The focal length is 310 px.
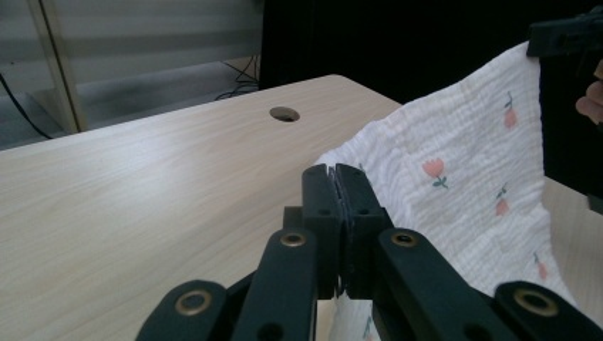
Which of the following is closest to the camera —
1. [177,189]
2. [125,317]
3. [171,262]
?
[125,317]

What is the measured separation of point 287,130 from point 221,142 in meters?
0.105

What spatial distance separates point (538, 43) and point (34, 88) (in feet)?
4.726

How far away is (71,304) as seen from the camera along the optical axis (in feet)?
0.704

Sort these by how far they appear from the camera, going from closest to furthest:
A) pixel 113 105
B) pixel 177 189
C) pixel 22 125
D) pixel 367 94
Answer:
pixel 177 189 < pixel 367 94 < pixel 22 125 < pixel 113 105

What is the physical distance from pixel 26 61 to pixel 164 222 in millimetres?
1182

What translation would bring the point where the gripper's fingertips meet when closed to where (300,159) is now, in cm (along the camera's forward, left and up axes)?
(29.3, 1.0, 2.0)

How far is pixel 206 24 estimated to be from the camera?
1.490m

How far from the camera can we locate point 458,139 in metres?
0.226

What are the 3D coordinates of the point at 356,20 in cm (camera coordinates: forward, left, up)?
(110.2, -20.2, 53.7)

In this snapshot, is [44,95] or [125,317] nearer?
[125,317]

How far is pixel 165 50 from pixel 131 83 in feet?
1.528

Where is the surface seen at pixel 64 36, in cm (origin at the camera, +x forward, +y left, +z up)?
(109.3, 84.3, 48.0)

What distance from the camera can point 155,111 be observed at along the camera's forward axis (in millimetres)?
1562

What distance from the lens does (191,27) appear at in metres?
1.440

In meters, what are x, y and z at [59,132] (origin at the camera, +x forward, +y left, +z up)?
(1.256, 0.993, 0.153)

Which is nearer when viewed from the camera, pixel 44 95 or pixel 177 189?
pixel 177 189

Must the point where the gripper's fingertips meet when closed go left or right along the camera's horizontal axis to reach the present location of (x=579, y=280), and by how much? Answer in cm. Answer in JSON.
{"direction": "right", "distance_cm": 28.8}

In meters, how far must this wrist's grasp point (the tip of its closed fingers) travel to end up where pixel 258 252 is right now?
0.188

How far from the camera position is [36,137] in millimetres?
1207

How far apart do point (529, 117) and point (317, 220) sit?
0.883 feet

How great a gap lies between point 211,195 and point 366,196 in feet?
0.868

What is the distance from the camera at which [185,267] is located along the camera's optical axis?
0.833ft

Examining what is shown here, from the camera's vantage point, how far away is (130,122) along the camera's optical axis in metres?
0.396

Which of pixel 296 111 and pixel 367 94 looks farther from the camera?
pixel 367 94

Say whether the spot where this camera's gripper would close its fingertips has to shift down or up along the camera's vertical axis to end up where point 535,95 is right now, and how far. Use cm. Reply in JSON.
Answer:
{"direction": "up", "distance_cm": 6.9}

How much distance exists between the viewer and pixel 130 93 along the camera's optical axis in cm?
164.3
